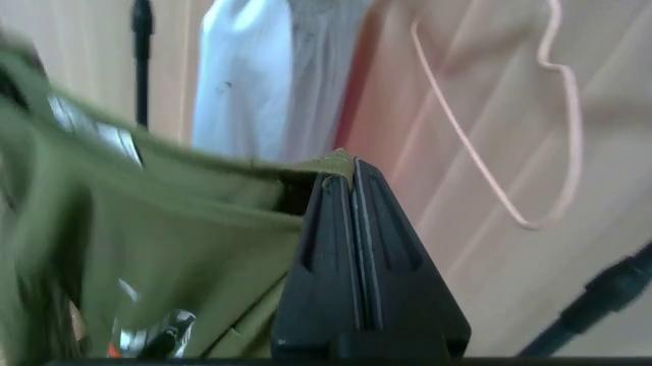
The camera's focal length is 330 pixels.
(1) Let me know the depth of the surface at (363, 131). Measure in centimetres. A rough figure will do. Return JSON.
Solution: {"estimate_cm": 58}
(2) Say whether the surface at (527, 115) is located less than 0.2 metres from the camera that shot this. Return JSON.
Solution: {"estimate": false}
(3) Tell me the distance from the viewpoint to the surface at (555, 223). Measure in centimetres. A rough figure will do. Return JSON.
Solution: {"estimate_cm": 51}
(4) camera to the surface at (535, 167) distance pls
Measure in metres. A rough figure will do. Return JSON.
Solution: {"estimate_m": 0.49}
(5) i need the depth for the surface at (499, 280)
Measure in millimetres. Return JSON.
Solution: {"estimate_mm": 595}
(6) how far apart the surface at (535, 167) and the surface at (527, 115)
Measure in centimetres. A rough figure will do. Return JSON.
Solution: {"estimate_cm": 8}
